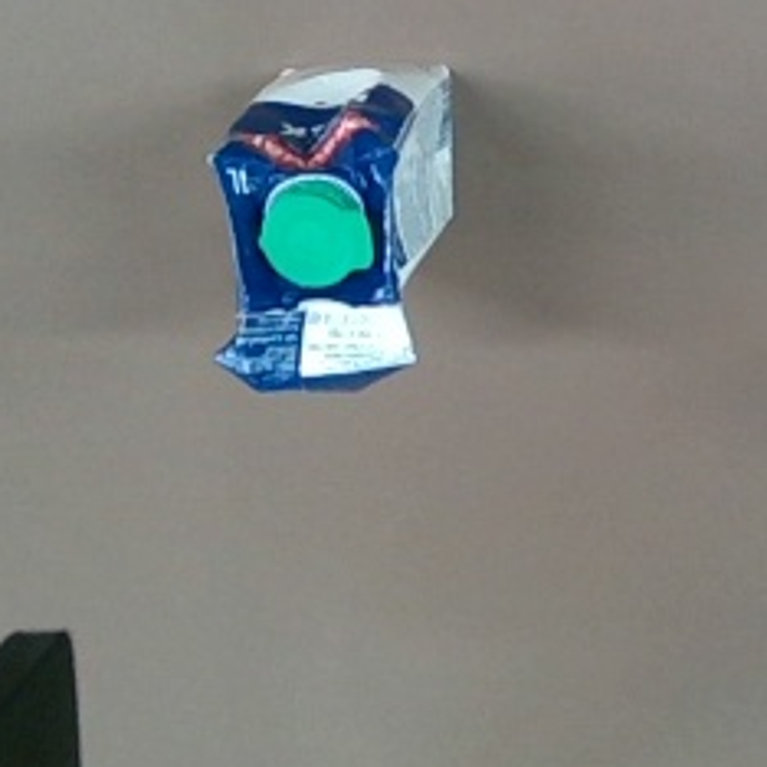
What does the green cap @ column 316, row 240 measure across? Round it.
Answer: To grasp the green cap @ column 316, row 240, the gripper must open about 3 centimeters.
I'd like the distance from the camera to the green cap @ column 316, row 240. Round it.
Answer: From the lens, the green cap @ column 316, row 240 is about 38 centimeters away.
